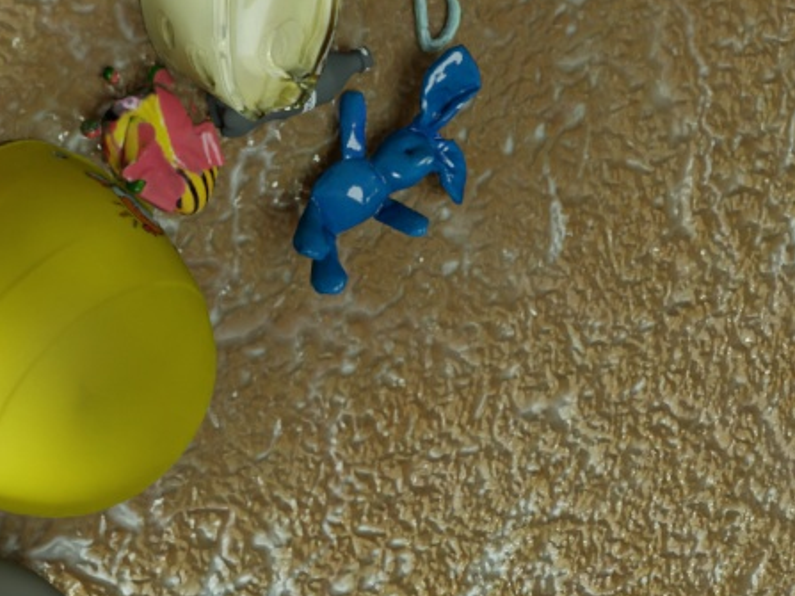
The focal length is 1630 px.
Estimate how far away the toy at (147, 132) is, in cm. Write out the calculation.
Endpoints: (114, 98), (207, 204)
Physical size ≈ 8.5 cm
Size in pixels = √((207 - 114)² + (204 - 98)²) = 141 px
Distance = focal length · physical size / size in pixels = 1630 · 8.5 / 141 = 98.3 cm
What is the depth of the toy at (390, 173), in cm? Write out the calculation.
Endpoints: (464, 47), (318, 292)
Physical size ≈ 18.3 cm
Size in pixels = √((464 - 318)² + (292 - 47)²) = 285 px
Distance = focal length · physical size / size in pixels = 1630 · 18.3 / 285 = 104.7 cm
